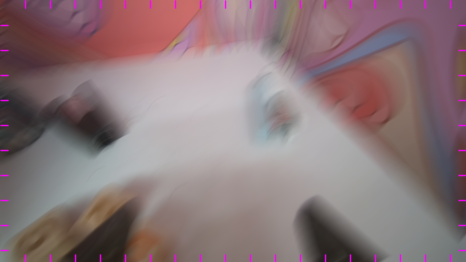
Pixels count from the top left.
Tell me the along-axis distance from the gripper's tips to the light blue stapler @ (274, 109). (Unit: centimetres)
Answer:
about 14.6 cm
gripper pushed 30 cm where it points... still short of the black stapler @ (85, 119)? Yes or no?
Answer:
no
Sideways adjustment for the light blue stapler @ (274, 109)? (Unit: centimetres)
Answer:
right by 7.0 cm
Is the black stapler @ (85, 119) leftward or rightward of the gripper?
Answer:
left
